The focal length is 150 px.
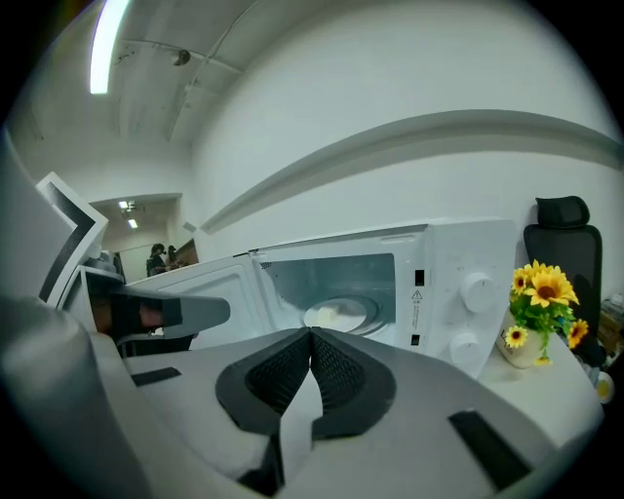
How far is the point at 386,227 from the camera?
0.576ft

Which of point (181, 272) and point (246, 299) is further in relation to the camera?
point (246, 299)

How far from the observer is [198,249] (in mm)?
2161

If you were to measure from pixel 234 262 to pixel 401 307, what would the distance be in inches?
12.45

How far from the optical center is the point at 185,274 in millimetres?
218

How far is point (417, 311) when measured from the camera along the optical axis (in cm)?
17.2

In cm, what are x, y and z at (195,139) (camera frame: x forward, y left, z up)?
(171.1, 194.3, 188.8)

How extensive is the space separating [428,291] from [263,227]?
1.378 metres

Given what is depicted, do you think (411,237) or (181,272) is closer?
(411,237)

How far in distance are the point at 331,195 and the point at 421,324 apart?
90.5 centimetres

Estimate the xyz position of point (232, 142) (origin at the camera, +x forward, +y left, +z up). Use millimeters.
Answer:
(1171, 796, 1105)

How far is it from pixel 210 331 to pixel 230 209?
1622 millimetres

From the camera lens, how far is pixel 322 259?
0.551 metres

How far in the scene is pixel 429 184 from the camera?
2.009ft

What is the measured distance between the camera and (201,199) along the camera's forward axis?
1.798 meters

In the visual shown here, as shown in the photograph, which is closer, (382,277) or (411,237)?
(411,237)

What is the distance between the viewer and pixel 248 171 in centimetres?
111.2
